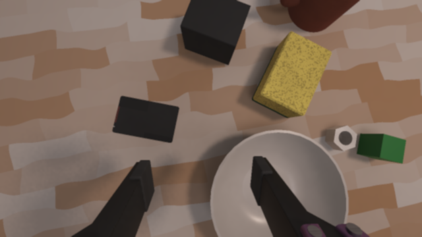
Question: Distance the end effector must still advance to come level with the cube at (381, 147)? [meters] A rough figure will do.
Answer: 0.08 m.

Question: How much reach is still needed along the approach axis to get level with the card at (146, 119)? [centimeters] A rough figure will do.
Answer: 13 cm.

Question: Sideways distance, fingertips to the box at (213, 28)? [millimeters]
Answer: Right 17 mm.

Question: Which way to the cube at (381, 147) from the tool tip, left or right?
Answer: Right.

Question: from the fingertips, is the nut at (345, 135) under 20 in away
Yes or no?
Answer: Yes.

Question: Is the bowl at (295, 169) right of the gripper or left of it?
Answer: Right.

